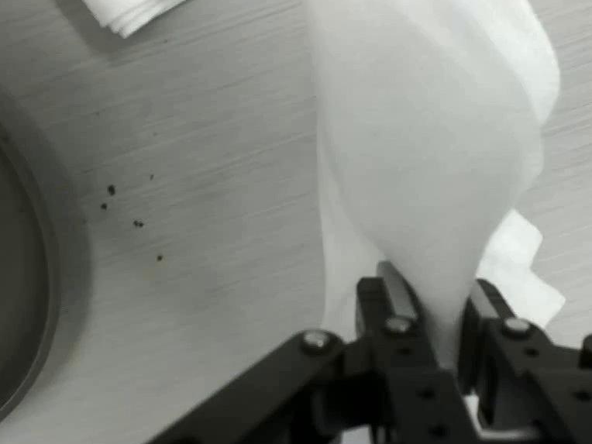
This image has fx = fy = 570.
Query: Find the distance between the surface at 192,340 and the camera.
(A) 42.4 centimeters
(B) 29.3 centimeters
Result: A
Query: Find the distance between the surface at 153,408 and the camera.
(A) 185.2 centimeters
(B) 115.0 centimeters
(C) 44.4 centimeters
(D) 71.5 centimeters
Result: C
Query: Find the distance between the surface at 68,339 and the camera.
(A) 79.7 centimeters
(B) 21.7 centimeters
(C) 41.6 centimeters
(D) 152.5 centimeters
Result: C
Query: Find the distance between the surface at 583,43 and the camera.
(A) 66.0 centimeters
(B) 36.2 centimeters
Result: B
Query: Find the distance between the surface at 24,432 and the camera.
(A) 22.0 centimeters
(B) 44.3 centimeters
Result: B
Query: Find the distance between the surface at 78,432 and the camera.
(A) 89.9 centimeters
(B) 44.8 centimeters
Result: B
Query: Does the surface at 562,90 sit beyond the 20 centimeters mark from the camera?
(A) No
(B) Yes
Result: B
